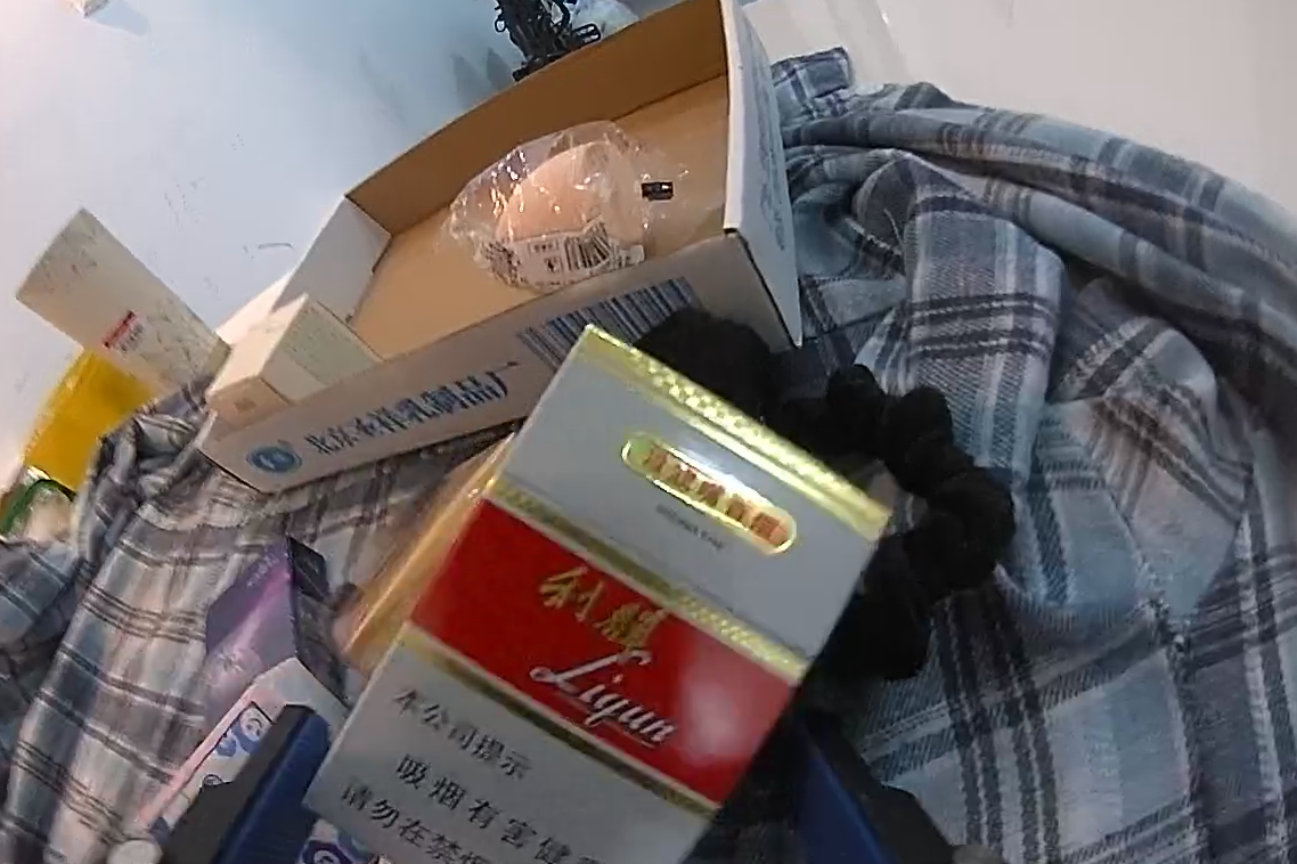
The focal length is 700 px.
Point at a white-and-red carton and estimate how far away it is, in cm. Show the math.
Position in the image: (629, 610)
Edge pixels: (444, 563), (754, 750)
Apparent size = sqrt((754 - 444)**2 + (750 - 563)**2) = 362 px
Physical size ~ 4.8 cm
Depth = focal length * physical size / apparent size = 700 * 4.8 / 362 = 9.3 cm
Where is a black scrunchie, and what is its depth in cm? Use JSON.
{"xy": [959, 543], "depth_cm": 9.5}
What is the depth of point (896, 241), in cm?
16.5
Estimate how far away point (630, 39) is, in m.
0.25
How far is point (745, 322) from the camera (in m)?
0.15
